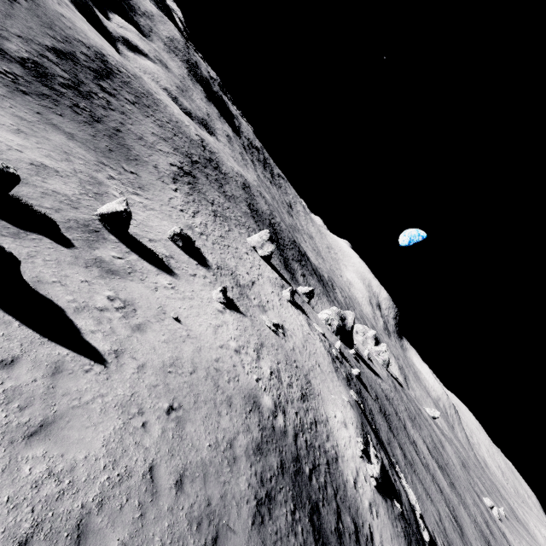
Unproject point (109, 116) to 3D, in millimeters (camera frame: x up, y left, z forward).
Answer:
(20948, 21862, 36531)

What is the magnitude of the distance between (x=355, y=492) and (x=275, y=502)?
429 inches

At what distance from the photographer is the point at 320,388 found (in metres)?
26.8

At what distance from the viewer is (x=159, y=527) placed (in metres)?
7.04

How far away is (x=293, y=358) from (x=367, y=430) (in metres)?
11.8

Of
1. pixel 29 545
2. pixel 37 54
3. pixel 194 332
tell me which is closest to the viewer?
pixel 29 545

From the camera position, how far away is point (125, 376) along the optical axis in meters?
9.62

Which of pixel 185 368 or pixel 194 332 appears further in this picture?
pixel 194 332

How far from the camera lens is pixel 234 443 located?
37.9 feet

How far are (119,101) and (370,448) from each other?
55.7m

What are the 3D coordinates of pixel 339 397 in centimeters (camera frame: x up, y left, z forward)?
(-1280, -682, 2814)

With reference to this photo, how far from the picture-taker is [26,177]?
15828mm

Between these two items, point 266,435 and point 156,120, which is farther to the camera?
point 156,120

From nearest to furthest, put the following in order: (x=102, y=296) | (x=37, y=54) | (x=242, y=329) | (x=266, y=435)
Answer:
(x=102, y=296)
(x=266, y=435)
(x=242, y=329)
(x=37, y=54)

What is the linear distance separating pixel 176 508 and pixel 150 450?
1.72 meters

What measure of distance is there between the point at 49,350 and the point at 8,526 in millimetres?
4332

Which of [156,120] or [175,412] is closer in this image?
[175,412]

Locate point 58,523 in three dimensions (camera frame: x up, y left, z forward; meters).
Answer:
(-5.14, 4.40, 5.60)

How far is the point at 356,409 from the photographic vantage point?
29.8 metres

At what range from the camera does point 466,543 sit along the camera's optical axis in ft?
146

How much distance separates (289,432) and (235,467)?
6400 mm

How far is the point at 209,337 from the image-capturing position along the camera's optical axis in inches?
680

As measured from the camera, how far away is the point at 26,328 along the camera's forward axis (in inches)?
323
